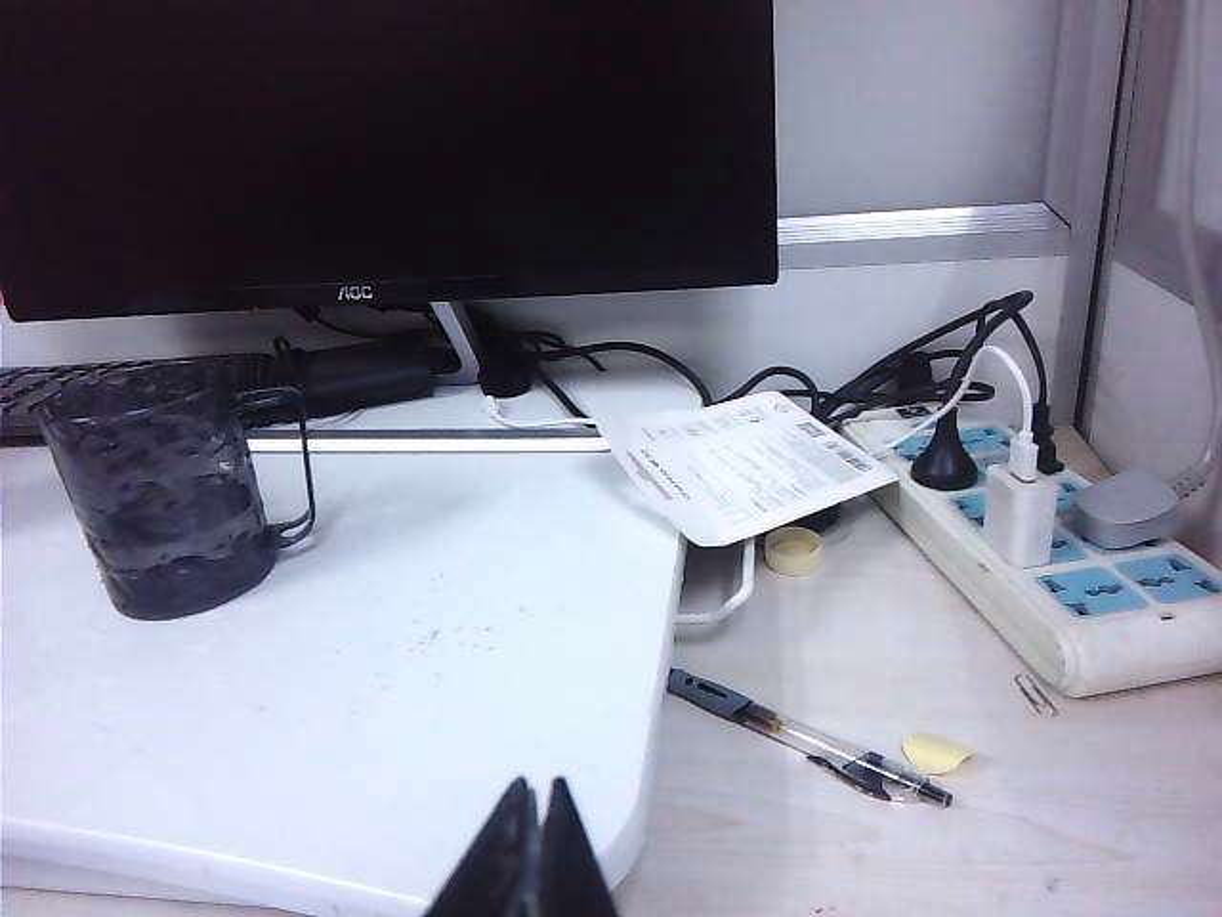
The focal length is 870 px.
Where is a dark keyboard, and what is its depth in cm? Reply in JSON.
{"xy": [23, 383], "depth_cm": 67.0}
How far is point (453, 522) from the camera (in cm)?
45.5
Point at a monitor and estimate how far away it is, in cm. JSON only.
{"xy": [218, 153], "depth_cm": 54.1}
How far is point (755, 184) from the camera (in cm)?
49.2
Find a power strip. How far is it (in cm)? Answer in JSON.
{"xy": [1100, 619], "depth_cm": 37.5}
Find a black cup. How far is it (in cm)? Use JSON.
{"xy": [146, 440], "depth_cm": 36.3}
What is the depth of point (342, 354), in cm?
64.2
